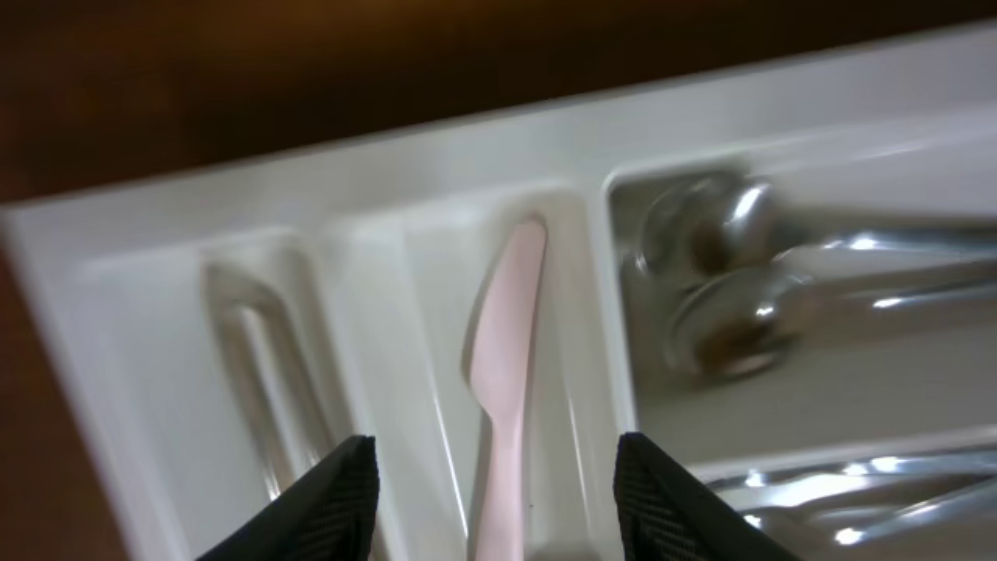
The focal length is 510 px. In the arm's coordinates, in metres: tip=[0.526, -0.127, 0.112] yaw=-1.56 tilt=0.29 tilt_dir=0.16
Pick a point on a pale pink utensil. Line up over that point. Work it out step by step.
Pale pink utensil: at (500, 359)
Spot straight below the gripper: (509, 320)
Gap right in the picture ≈ -0.003 m
Gap up in the picture ≈ -0.017 m
Picture right, in the arm's axes = (cos(yaw), sin(yaw)) = (cos(-1.56), sin(-1.56)) = (0.011, -1.000)
Picture up, in the arm's axes = (-sin(yaw), cos(yaw)) = (1.000, 0.011)
Move = gap right × picture right + gap up × picture up = -0.003 × (0.011, -1.000) + (-0.017) × (1.000, 0.011) = (-0.017, 0.003) m
Goal = tip + move = (0.526, -0.127) + (-0.017, 0.003) = (0.509, -0.124) m
Distance to move = √((-0.017)² + 0.003²) = 0.017 m
Lined up before moving (within 0.02 m)? 0.017 < 0.02, so yes
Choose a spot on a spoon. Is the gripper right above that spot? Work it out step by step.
Spoon: at (742, 320)
Spot straight below the gripper: (509, 320)
Gap right in the picture ≈ 0.084 m
Gap up in the picture ≈ 0.005 m
Picture right, in the arm's axes = (cos(yaw), sin(yaw)) = (cos(-1.56), sin(-1.56)) = (0.011, -1.000)
Picture up, in the arm's axes = (-sin(yaw), cos(yaw)) = (1.000, 0.011)
Move = gap right × picture right + gap up × picture up = 0.084 × (0.011, -1.000) + 0.005 × (1.000, 0.011) = (0.006, -0.084) m
Goal = tip + move = (0.526, -0.127) + (0.006, -0.084) = (0.532, -0.211) m
Distance to move = √(0.006² + (-0.084)²) = 0.084 m
Lined up (within 0.02 m)? 0.084 ≥ 0.02, so no
